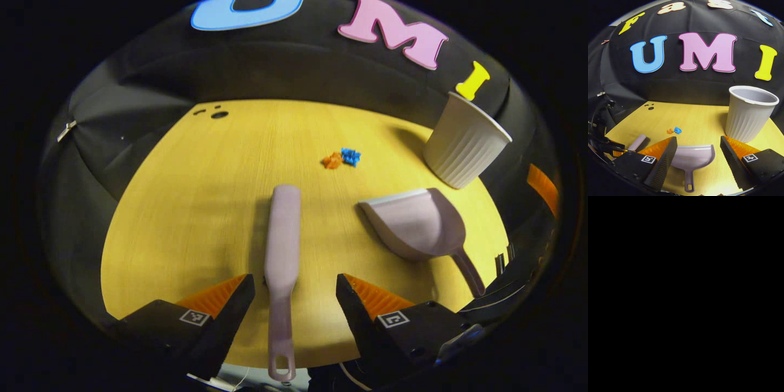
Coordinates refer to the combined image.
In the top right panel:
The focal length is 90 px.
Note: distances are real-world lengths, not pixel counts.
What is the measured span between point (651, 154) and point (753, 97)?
492 mm

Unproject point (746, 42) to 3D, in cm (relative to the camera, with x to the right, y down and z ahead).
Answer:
(37.0, -41.8, 35.0)

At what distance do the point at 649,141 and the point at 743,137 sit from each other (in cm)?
43.4

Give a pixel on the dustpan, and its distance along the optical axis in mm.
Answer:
(692,157), 262 mm

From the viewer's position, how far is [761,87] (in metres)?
0.47

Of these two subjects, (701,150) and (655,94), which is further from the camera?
(655,94)

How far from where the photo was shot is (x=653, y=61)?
1.797ft

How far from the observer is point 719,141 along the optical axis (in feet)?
1.09

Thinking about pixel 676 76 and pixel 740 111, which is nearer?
pixel 740 111

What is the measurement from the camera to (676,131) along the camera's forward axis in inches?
16.16

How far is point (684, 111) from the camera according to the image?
2.017 ft

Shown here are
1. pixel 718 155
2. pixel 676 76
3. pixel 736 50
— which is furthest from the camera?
pixel 676 76

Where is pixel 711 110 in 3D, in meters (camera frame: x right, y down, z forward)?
(0.183, 0.100, 0.606)

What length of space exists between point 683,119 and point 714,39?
0.60 m

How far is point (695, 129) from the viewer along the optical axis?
432 millimetres

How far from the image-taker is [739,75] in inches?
19.10

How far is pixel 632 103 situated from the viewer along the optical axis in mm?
749

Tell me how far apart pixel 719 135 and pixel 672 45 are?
66.5 centimetres
